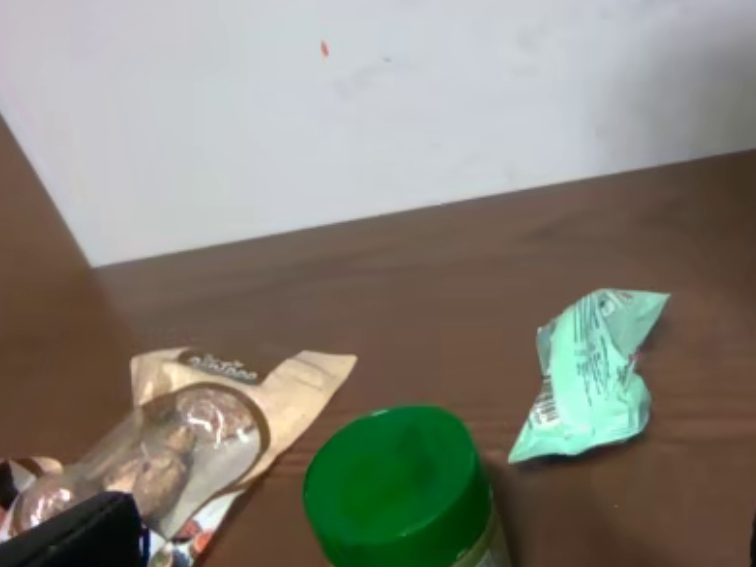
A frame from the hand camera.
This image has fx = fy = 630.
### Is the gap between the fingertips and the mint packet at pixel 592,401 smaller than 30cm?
yes

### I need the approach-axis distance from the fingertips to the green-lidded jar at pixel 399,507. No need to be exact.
9cm

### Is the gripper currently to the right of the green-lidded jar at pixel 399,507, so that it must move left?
yes

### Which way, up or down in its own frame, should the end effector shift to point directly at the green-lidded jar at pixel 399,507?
down

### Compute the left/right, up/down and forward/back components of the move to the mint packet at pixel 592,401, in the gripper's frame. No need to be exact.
7cm right; 10cm down; 17cm forward

